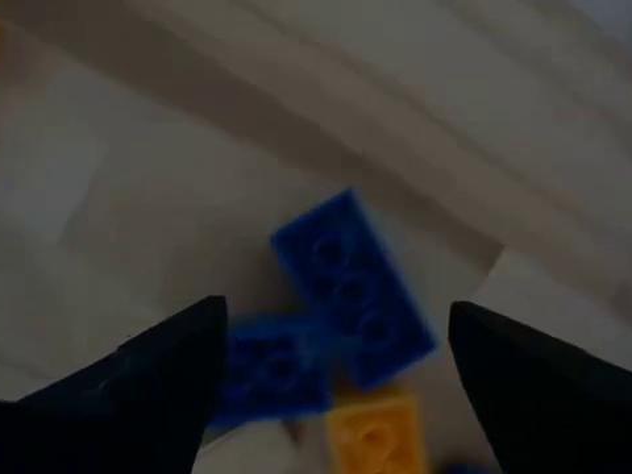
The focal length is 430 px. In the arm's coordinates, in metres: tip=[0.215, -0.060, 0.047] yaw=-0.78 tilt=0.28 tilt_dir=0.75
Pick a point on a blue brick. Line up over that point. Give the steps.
Blue brick: at (329, 250)
Spot straight below the gripper: (332, 283)
Error right in the image ≈ -0.001 m
Error up in the image ≈ 0.011 m
Image right, in the arm's axes = (cos(yaw), sin(yaw)) = (cos(-0.78), sin(-0.78)) = (0.711, -0.703)
Image up, in the arm's axes = (-sin(yaw), cos(yaw)) = (0.703, 0.711)
Move = error right × image right + error up × image up = -0.001 × (0.711, -0.703) + 0.011 × (0.703, 0.711) = (0.007, 0.009) m
New position = tip + move = (0.215, -0.060) + (0.007, 0.009) = (0.222, -0.051) m
Length of the move = √(0.007² + 0.009²) = 0.011 m
Lined up before the move (within 0.02 m)? 0.011 < 0.02, so yes
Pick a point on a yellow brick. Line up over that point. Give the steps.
Yellow brick: at (375, 445)
Spot straight below the gripper: (332, 283)
Error right in the image ≈ 0.017 m
Error up in the image ≈ -0.062 m
Image right, in the arm's axes = (cos(yaw), sin(yaw)) = (cos(-0.78), sin(-0.78)) = (0.711, -0.703)
Image up, in the arm's axes = (-sin(yaw), cos(yaw)) = (0.703, 0.711)
Move = error right × image right + error up × image up = 0.017 × (0.711, -0.703) + (-0.062) × (0.703, 0.711) = (-0.031, -0.056) m
New position = tip + move = (0.215, -0.060) + (-0.031, -0.056) = (0.184, -0.116) m
Length of the move = √((-0.031)² + (-0.056)²) = 0.064 m
Lined up before the move (within 0.02 m)? 0.064 ≥ 0.02, so no
